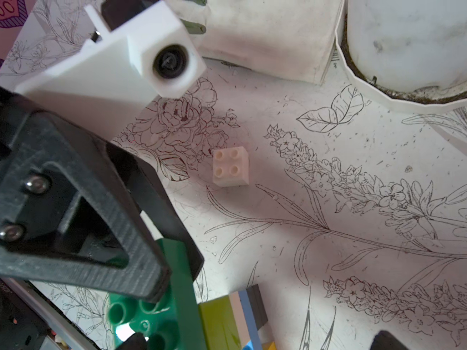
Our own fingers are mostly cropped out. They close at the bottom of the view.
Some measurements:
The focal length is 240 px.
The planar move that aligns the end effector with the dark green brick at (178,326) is three centimetres to the left and one centimetre up.
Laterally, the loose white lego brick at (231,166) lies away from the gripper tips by three centimetres to the left.
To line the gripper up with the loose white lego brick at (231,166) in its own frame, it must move two centimetres up.
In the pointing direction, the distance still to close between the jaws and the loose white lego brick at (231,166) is seventeen centimetres.
